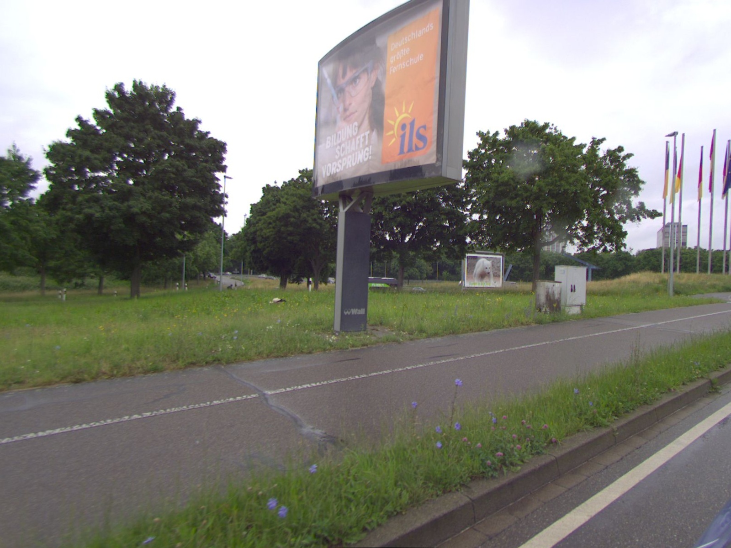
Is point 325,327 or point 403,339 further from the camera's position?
point 325,327

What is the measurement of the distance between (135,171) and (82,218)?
7874 mm

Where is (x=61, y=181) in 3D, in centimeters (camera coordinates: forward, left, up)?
(3064, 1986, 581)

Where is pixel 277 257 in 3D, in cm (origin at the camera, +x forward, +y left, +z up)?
(5125, 979, 178)

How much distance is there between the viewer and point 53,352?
6.23 m

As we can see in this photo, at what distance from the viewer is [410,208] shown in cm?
3617

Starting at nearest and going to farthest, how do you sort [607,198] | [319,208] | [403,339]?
[403,339]
[607,198]
[319,208]

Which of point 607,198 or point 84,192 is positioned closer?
point 84,192

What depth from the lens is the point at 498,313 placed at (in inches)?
455

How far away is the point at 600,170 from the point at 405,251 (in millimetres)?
15785

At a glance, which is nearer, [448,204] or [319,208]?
[448,204]

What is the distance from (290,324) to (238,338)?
5.27 ft

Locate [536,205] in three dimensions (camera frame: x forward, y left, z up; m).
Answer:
(28.33, -10.88, 4.18)

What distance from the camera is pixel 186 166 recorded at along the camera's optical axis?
36.3 m

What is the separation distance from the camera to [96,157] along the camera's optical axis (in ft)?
95.4

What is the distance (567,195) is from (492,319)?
22.0 meters

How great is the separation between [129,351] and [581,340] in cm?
758

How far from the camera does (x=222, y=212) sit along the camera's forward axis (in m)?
33.9

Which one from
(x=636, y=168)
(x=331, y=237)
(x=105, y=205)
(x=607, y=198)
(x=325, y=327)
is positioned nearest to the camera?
(x=325, y=327)

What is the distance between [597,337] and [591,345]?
931 mm

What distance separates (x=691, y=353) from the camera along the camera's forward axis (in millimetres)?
6594

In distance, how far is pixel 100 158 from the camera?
29.7 metres

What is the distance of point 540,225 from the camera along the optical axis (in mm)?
35432
